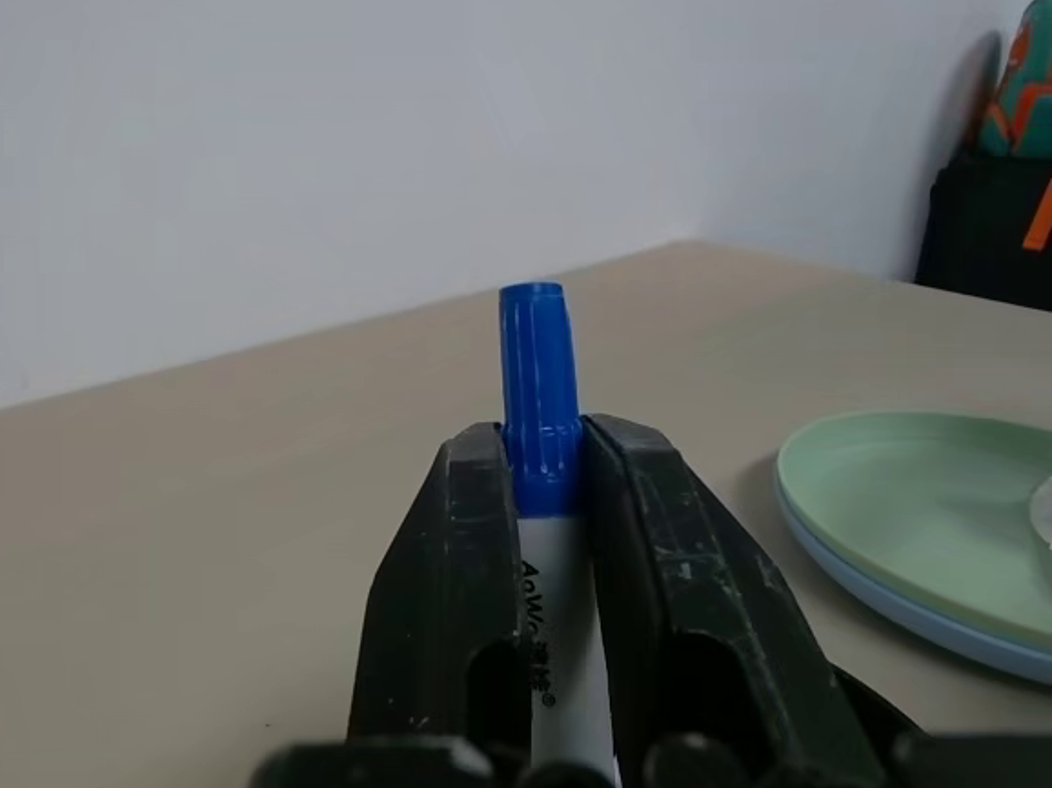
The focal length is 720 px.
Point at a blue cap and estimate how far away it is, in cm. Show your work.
Position in the image: (537, 379)
Edge pixels: (535, 282), (546, 515)
Size in the image = √((546 - 535)² + (515 - 282)²) = 233 px
Actual size ≈ 3.2 cm
Distance from the camera = focal length × actual size / size in the image = 720 × 3.2 / 233 = 9.9 cm
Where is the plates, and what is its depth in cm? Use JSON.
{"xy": [923, 525], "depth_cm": 33.7}
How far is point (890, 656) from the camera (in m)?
0.281
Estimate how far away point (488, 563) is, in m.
0.066
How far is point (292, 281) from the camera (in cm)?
60.5
